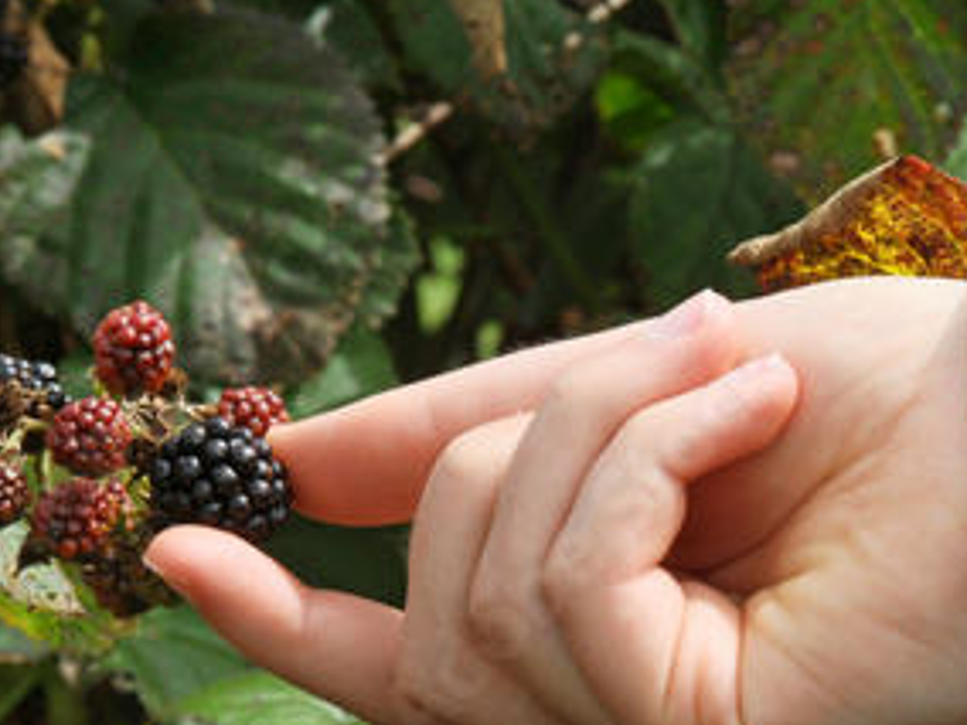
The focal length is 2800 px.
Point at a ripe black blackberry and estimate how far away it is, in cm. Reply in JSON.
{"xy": [219, 481], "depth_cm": 40.4}
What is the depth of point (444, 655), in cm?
38.8
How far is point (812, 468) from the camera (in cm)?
40.0
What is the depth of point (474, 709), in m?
0.392
